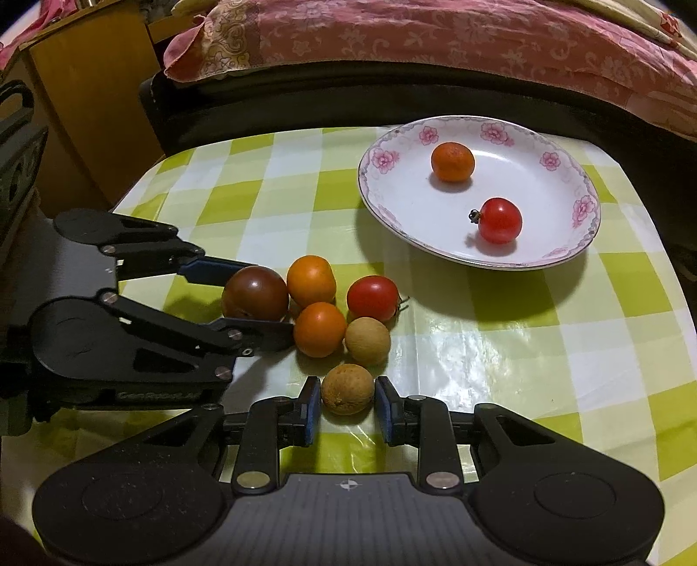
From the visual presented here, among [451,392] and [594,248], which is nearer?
[451,392]

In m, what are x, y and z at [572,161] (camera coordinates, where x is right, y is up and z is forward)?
(0.180, 0.118, 0.196)

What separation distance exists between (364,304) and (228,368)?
82 millimetres

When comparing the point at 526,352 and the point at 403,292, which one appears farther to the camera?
the point at 403,292

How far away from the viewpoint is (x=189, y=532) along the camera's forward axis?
35 millimetres

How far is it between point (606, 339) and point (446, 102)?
26.4 cm

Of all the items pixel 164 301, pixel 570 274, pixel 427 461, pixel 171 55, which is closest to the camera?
pixel 427 461

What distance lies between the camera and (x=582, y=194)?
185 millimetres

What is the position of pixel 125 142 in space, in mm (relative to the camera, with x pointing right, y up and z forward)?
(-552, 406, 574)

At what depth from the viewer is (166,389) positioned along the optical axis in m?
0.102

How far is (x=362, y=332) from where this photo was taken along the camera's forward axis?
6.41 inches

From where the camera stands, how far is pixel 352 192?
0.848 feet

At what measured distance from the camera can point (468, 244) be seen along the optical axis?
20.2cm

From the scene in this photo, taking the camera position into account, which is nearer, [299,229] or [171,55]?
[299,229]

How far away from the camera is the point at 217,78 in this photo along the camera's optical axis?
0.292 m

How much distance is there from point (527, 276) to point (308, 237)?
0.159m

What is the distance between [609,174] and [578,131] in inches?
2.50

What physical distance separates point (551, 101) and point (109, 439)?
48.5cm

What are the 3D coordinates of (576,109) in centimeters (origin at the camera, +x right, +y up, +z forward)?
(23.8, 20.7, 22.7)

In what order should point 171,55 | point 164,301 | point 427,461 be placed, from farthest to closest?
point 171,55 > point 164,301 > point 427,461

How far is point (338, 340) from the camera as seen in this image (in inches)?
6.68

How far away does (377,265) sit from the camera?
0.214 m

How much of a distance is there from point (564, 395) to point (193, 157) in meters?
0.429
